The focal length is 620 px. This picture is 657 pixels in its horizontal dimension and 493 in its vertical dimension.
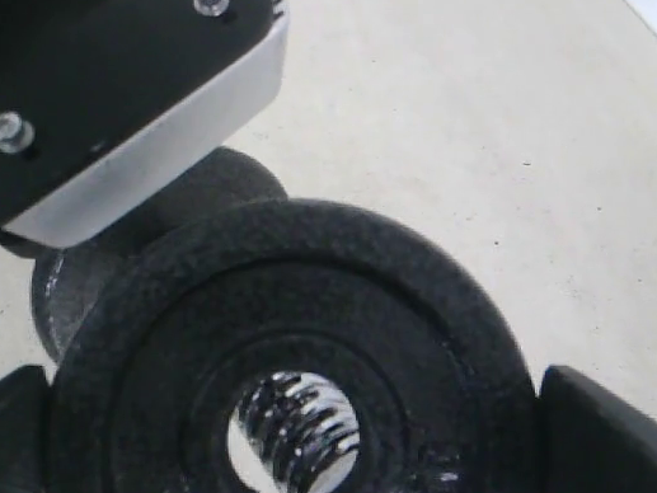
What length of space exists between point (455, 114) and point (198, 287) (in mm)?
389

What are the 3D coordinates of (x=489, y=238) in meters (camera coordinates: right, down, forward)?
(0.104, -0.005, 0.410)

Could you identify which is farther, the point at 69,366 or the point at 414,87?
the point at 414,87

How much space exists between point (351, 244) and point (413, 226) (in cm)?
30.1

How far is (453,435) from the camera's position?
0.113 m

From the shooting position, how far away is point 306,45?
0.480 metres

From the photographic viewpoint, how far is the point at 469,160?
444 mm

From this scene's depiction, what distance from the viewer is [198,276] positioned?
0.359ft

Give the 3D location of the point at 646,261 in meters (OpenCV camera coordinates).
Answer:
(0.205, 0.009, 0.418)

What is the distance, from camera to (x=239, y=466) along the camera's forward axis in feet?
0.265

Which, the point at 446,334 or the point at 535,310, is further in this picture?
the point at 535,310

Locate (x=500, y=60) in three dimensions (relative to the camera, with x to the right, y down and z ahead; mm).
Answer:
(135, -147, 505)

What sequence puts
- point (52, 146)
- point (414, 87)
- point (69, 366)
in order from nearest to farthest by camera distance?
point (52, 146)
point (69, 366)
point (414, 87)

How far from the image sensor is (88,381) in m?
0.107

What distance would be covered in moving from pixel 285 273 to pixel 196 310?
0.017m

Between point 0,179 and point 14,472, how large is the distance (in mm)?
45

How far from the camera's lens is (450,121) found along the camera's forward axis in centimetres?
46.3

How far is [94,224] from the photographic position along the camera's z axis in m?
0.098

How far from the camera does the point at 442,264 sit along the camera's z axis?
0.370ft

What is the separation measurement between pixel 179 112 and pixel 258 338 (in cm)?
4.5

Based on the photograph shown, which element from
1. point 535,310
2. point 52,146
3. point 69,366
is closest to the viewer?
point 52,146

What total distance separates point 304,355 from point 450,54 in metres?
0.436

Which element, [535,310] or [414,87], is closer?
[535,310]
